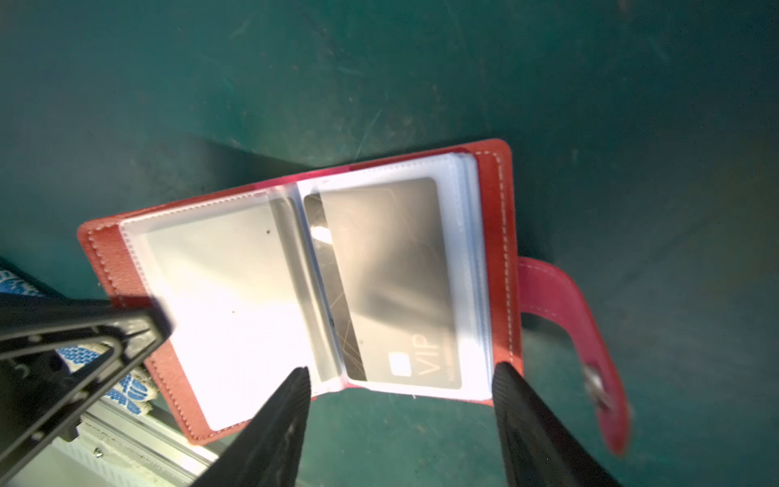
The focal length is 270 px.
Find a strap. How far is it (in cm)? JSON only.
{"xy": [561, 303], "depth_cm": 9.7}
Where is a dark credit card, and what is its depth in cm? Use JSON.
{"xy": [391, 274], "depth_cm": 10.2}
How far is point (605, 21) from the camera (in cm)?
7.6
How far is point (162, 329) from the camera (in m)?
0.108
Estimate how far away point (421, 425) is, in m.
0.139
